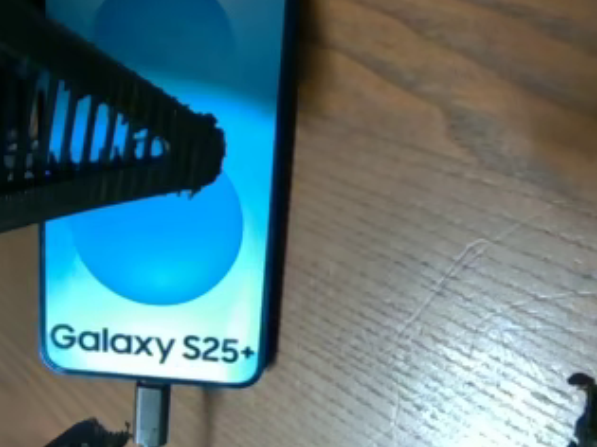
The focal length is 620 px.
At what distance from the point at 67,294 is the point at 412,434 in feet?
0.408

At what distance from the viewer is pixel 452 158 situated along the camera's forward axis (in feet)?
0.545

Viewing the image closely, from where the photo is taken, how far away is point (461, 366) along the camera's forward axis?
171 mm

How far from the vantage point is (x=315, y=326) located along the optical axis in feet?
0.653

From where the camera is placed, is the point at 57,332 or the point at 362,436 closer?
the point at 362,436

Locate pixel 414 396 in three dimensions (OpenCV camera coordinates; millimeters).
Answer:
(35, 52, 181)

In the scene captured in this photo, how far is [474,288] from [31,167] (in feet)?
0.394

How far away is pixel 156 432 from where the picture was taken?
0.222 meters

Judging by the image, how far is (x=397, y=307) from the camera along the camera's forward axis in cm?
18.1

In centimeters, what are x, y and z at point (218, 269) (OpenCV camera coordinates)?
(-2.6, 1.5, 20.3)

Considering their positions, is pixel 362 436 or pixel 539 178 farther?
pixel 362 436

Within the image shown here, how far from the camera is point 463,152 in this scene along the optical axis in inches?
6.46

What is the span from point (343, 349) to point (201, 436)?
8.0cm

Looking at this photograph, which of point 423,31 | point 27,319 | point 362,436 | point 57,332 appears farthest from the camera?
point 27,319

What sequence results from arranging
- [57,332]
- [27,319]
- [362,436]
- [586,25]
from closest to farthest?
1. [586,25]
2. [362,436]
3. [57,332]
4. [27,319]

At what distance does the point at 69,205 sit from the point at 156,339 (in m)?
0.069

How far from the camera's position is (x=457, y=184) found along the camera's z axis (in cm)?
16.6

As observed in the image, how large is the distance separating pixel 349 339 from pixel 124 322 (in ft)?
0.256

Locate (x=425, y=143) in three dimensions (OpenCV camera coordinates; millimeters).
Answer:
(35, -22, 170)

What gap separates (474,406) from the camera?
170 mm

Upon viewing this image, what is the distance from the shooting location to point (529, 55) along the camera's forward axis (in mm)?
152

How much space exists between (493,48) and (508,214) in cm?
4.3

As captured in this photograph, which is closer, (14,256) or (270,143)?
(270,143)
